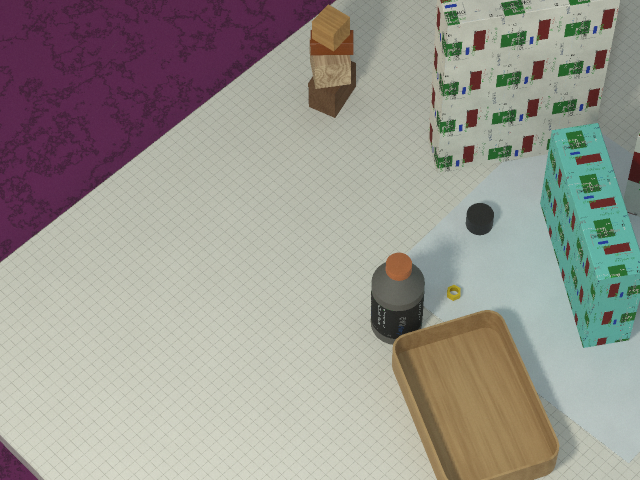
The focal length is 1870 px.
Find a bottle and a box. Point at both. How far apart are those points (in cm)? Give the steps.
Bottle: at (396, 298), depth ≈ 214.3 cm
Box: at (591, 235), depth ≈ 211.7 cm
Offset in the image plane ≈ 23.1 cm
Depth offset = 214.3 − 211.7 = 2.6 cm
Distance = √(offset in the image plane² + depth offset²) = √(23.1² + 2.6²) = 23.2 cm
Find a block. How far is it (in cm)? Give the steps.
Pixel: (331, 27)
Edge pixels: (321, 43), (340, 11)
Span in the image = √((340 − 321)² + (43 − 11)²) = 37 px
Physical span ≈ 4.5 cm
Depth = focal length × physical span / span in the image = 1870 × 4.5 / 37 = 227.4 cm
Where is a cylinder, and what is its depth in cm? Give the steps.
Pixel: (479, 219)
Edge pixels: (480, 203), (480, 234)
Span in the image = 234 − 203 = 31 px
Physical span ≈ 3.9 cm
Depth = focal length × physical span / span in the image = 1870 × 3.9 / 31 = 235.3 cm
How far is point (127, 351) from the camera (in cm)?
222.6
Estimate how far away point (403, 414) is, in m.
2.177
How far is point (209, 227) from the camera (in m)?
2.318
